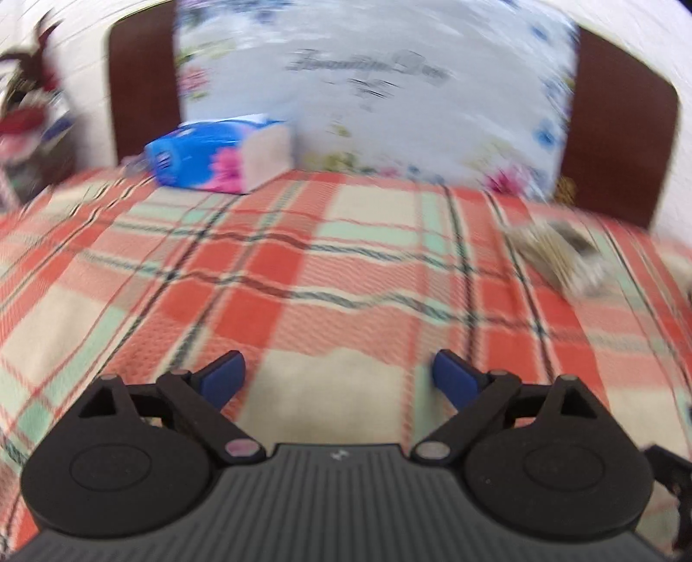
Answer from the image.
Of the spot at (469, 381) and the spot at (436, 172), the lower depth value goes to the spot at (469, 381).
The range from the camera to the spot at (488, 383) is 9.3cm.
Measured in 3D, the distance from the spot at (441, 144) to the spot at (436, 172) is 3.5cm.
Between the spot at (379, 221) and the spot at (441, 144), the lens is nearest to the spot at (379, 221).
The actual distance between the spot at (265, 8) and the spot at (488, 383) is close to 40.9cm.
The distance between the lens and the spot at (373, 114) is 33.0cm.
Judging by eye, the spot at (265, 8) is 26.5cm from the camera.
